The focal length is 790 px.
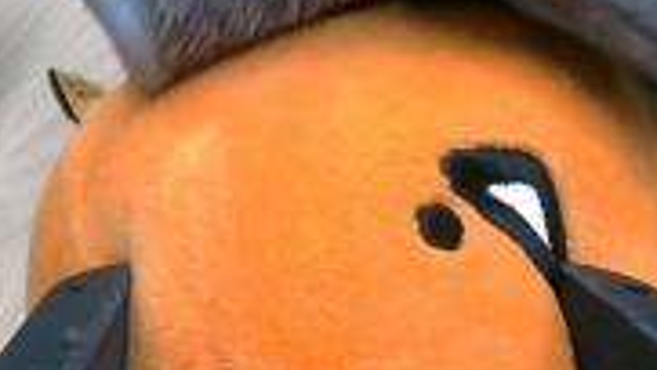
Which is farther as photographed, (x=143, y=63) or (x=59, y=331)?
(x=143, y=63)

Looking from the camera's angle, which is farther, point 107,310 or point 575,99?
point 575,99

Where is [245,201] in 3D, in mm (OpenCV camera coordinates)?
(-9, 2, 89)

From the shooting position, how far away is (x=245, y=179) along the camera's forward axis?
9.0 centimetres

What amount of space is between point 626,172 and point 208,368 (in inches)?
2.19

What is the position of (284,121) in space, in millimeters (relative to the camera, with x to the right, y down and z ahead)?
(-5, -7, 94)

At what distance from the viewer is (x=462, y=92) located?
9.8 centimetres

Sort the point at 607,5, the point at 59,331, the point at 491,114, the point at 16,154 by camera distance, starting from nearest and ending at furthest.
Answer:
the point at 59,331, the point at 491,114, the point at 607,5, the point at 16,154

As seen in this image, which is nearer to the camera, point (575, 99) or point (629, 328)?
point (629, 328)

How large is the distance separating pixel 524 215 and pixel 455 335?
0.057ft

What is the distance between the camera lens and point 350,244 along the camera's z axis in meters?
0.086

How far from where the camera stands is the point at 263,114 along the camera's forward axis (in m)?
0.094

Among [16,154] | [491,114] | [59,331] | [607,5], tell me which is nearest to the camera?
[59,331]

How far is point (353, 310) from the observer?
0.272 ft

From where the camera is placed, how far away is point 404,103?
0.096 metres

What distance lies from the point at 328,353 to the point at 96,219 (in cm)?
3.4

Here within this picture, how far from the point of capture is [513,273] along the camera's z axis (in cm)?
8.8

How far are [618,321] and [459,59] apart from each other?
38 mm

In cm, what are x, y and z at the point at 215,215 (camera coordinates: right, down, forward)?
(-1.3, 0.4, 8.8)

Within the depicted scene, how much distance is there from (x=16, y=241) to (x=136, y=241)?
16.1 centimetres

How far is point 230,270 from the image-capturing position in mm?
85

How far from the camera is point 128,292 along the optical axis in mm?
87
